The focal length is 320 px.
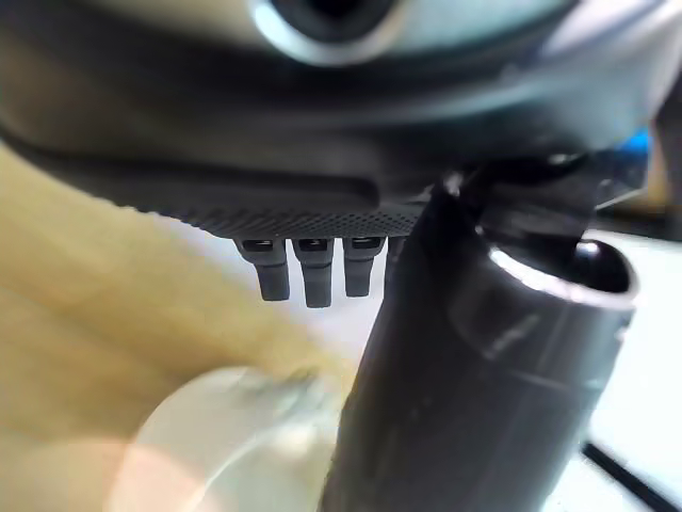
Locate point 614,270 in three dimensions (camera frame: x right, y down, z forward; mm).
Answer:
(47, 0, 59)

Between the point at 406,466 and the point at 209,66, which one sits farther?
the point at 406,466

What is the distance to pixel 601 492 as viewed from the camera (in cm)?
24.8

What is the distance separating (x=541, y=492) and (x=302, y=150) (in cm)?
8.1

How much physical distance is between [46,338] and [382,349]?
6.87 inches

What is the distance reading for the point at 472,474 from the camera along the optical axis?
0.065 meters

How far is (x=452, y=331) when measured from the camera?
0.059 metres

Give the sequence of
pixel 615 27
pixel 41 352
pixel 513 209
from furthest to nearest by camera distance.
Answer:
pixel 41 352
pixel 513 209
pixel 615 27

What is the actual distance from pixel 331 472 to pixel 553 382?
64 millimetres

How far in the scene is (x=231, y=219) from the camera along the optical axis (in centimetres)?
7.2

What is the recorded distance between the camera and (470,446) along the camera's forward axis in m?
0.063

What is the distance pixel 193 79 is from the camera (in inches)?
1.74

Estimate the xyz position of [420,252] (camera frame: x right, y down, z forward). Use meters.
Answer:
(0.013, -0.003, 0.063)

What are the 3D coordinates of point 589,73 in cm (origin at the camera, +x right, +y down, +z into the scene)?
(3.1, -2.6, 4.3)

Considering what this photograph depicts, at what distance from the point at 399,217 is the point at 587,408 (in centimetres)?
5.4

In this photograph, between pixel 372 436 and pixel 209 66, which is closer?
pixel 209 66

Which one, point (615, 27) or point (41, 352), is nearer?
point (615, 27)

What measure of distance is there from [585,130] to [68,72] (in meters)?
0.076

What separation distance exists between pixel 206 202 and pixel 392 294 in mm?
43

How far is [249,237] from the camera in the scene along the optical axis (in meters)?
0.090

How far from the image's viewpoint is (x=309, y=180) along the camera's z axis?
58 mm

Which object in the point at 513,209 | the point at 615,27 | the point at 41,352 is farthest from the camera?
the point at 41,352

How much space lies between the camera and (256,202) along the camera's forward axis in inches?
2.50
